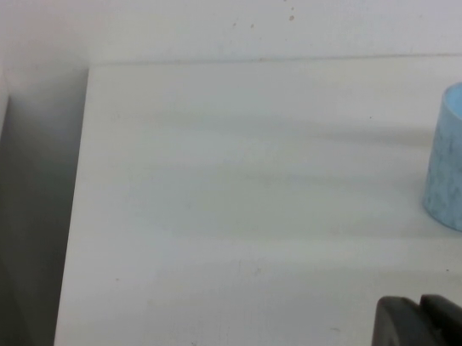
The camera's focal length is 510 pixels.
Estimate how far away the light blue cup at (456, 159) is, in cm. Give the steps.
True size ≈ 10.2 cm
Endpoints: (456, 84), (456, 229)
Apparent size = 229 - 84 = 145 px
Depth = focal length × true size / apparent size = 510 × 10.2 / 145 = 35.9 cm
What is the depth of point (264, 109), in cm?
51.0
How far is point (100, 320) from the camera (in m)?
0.304
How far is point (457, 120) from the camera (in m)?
0.327
